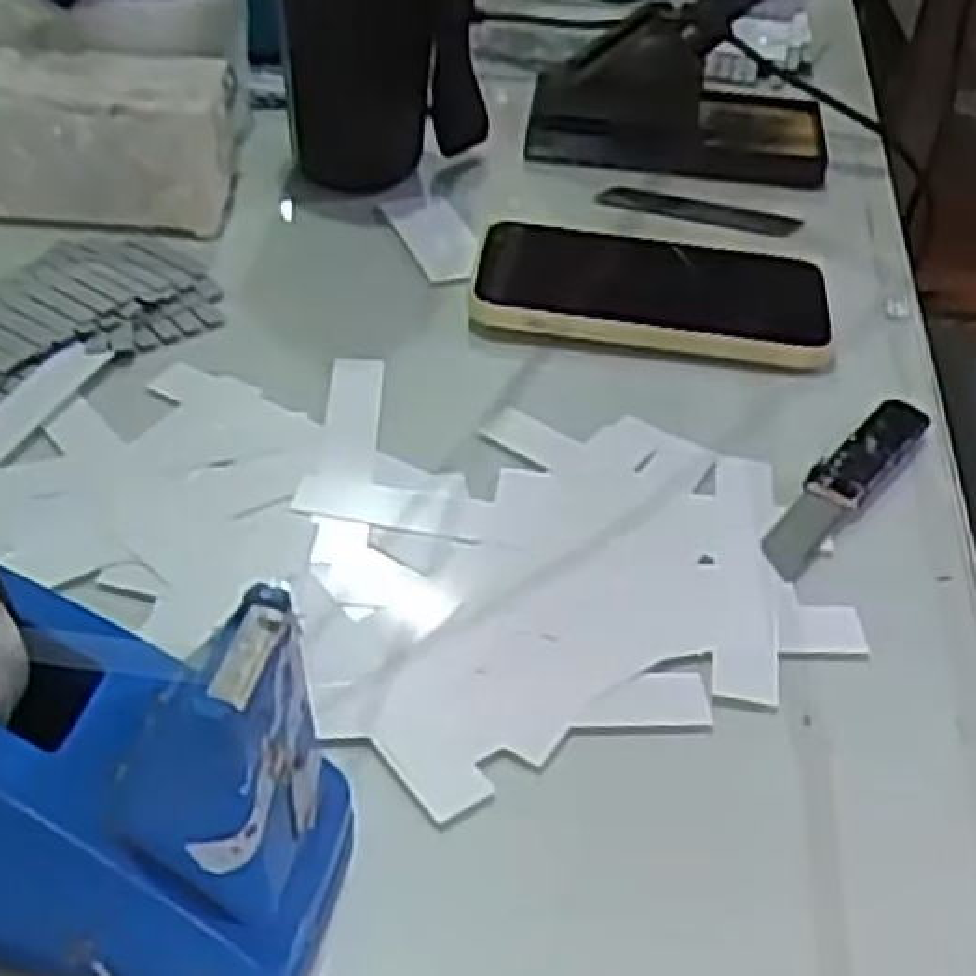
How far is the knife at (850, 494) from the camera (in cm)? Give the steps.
Edges: (915, 407), (768, 560)
Actual span across the view ~ 8.2 cm
Span in the image = sqrt((915 - 768)**2 + (560 - 407)**2) = 212 px
Focal length ~ 1310 px
Depth = focal length * actual span / span in the image = 1310 * 8.2 / 212 = 50.7 cm
